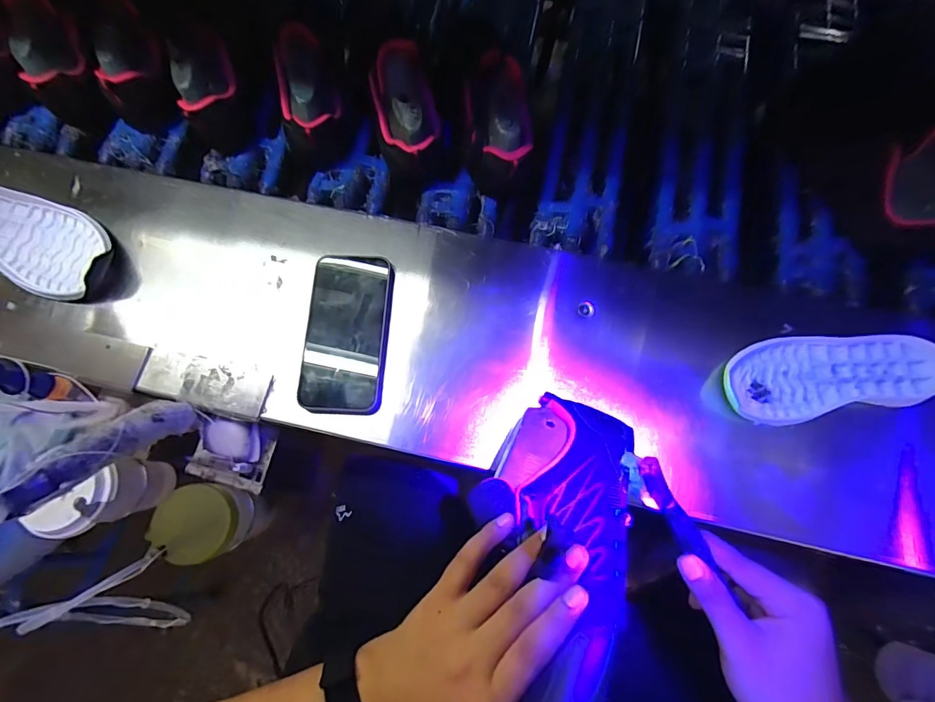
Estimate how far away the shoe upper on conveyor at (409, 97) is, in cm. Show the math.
Edge pixels: (385, 42), (418, 153)
True size across the view ≈ 12.6 cm
Size in the image = √((418 − 385)² + (153 − 42)²) = 116 px
Focal length ≈ 440 px
Depth = focal length × true size / size in the image = 440 × 12.6 / 116 = 47.8 cm
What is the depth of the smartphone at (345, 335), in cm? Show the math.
Edge pixels: (353, 257), (336, 414)
True size across the view ≈ 15.9 cm
Size in the image = √((353 − 336)² + (414 − 257)²) = 158 px
Depth = focal length × true size / size in the image = 440 × 15.9 / 158 = 44.3 cm
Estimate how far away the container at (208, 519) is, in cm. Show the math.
Edge pixels: (151, 548), (256, 495)
True size across the view ≈ 12.7 cm
Size in the image = √((256 − 151)² + (548 − 495)²) = 118 px
Depth = focal length × true size / size in the image = 440 × 12.7 / 118 = 47.4 cm
